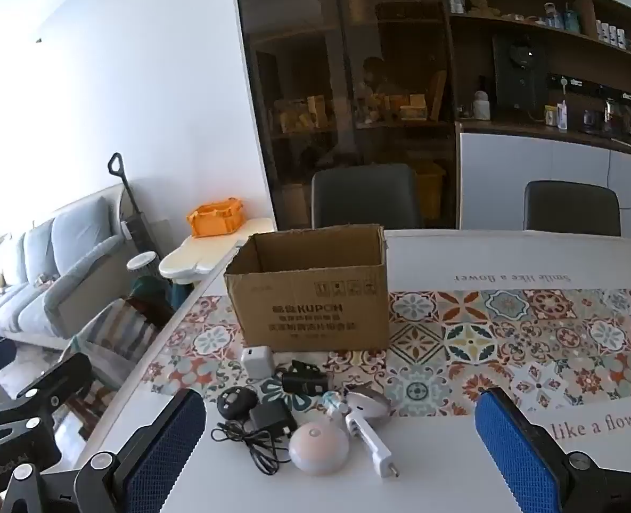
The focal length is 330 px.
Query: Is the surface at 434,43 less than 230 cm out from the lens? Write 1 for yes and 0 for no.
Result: 1
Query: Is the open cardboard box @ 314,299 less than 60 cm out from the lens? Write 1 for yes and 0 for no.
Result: 1
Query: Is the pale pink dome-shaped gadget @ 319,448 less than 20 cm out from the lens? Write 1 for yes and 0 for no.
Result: 0
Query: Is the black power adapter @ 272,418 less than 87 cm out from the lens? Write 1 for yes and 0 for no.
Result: 1
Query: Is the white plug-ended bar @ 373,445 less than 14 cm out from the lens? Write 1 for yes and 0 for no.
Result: 0
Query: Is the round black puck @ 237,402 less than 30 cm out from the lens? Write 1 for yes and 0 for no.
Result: 0
